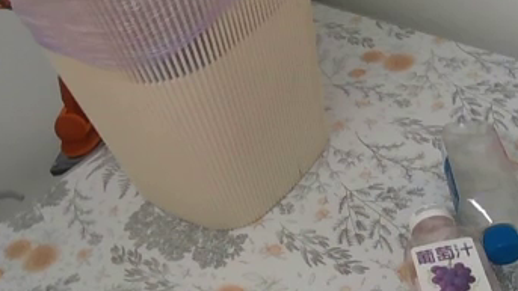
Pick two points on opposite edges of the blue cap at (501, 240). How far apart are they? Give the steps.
Actual size ~ 3.3 cm
Edges: (496, 225), (508, 263)
Size in pixels = sqrt((508 - 496)**2 + (263 - 225)**2) = 40 px
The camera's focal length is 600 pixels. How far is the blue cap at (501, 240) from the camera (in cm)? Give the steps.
Depth = focal length * actual size / size in pixels = 600 * 3.3 / 40 = 49.5 cm
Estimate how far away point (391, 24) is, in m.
0.835
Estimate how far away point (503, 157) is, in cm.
54.2
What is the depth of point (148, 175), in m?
0.601
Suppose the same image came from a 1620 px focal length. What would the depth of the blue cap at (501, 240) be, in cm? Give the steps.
Depth = focal length * actual size / size in pixels = 1620 * 3.3 / 40 = 133.7 cm
